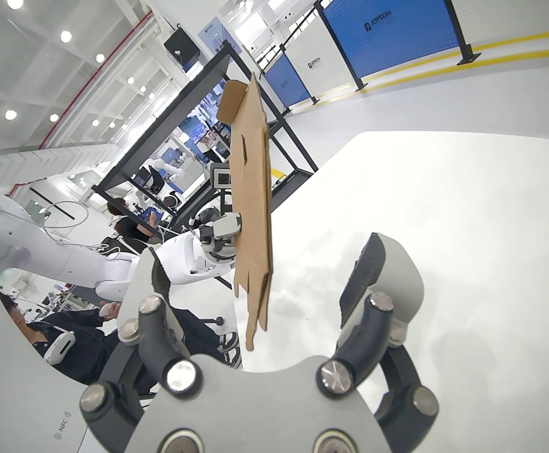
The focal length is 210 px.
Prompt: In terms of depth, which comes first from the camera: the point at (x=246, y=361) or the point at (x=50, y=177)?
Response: the point at (x=246, y=361)

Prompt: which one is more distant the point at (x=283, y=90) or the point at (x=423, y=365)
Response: the point at (x=283, y=90)

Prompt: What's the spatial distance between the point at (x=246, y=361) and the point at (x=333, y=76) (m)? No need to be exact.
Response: approx. 3.5 m

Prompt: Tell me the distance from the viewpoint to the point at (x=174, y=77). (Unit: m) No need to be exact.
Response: approx. 4.3 m

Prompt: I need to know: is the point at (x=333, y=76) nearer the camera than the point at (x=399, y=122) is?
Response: no

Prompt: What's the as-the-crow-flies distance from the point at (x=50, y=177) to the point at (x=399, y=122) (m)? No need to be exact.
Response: approx. 5.8 m

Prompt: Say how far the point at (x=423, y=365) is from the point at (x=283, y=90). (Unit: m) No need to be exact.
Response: approx. 4.8 m

